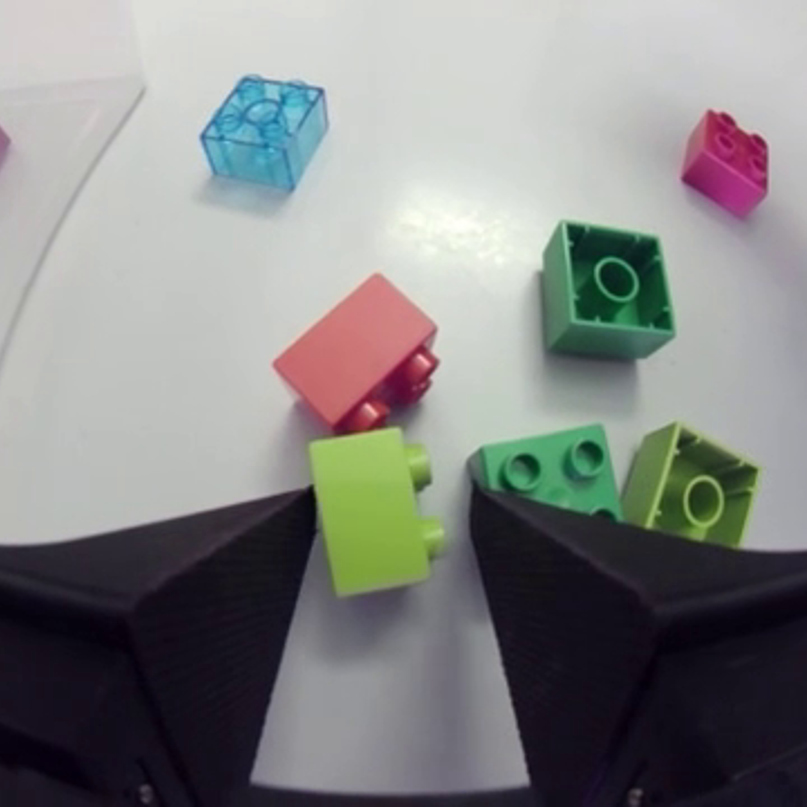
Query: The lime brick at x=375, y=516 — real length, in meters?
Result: I make the lime brick at x=375, y=516 about 0.031 m.
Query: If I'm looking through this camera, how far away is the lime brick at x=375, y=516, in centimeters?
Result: 9.5 cm.
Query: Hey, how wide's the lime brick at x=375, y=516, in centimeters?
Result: Roughly 2.0 cm.
